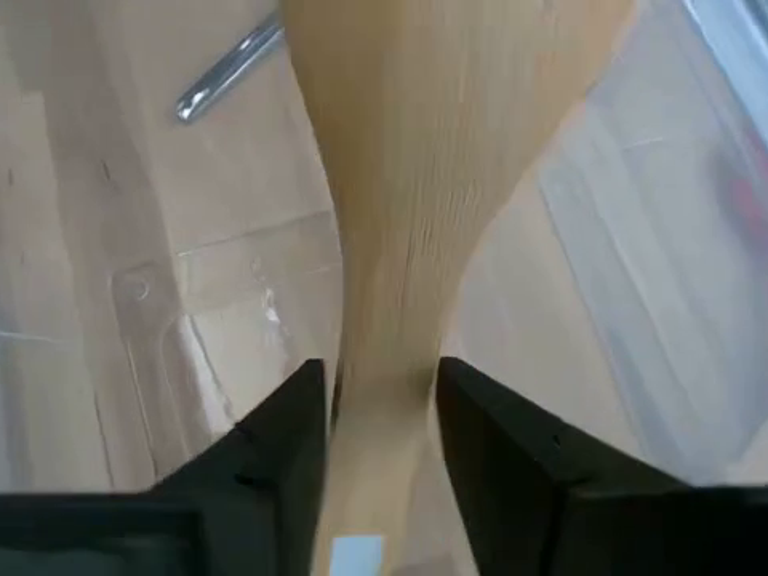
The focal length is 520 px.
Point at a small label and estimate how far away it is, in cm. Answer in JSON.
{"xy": [367, 554], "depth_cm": 11.3}
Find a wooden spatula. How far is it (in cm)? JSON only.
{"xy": [445, 82], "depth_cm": 7.9}
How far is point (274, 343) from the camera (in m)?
0.22
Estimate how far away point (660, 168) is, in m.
0.25
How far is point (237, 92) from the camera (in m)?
0.25
